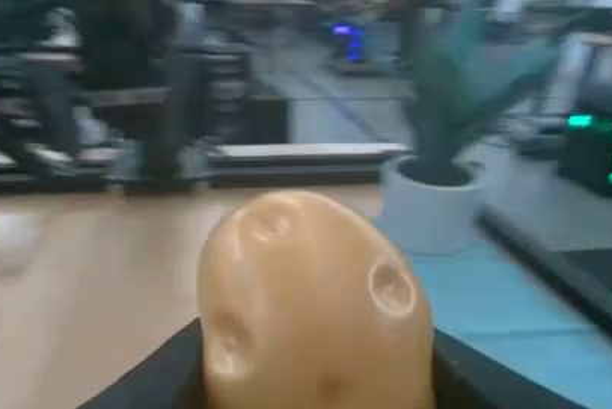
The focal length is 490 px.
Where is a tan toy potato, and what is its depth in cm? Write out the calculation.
Pixel: (314, 307)
Endpoints: (204, 363), (431, 345)
Size in pixels = √((431 − 204)² + (363 − 345)²) = 228 px
Actual size ≈ 3.9 cm
Distance from the camera = focal length × actual size / size in pixels = 490 × 3.9 / 228 = 8.4 cm
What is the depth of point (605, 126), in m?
2.891
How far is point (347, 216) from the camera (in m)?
0.088
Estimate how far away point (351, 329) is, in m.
0.078
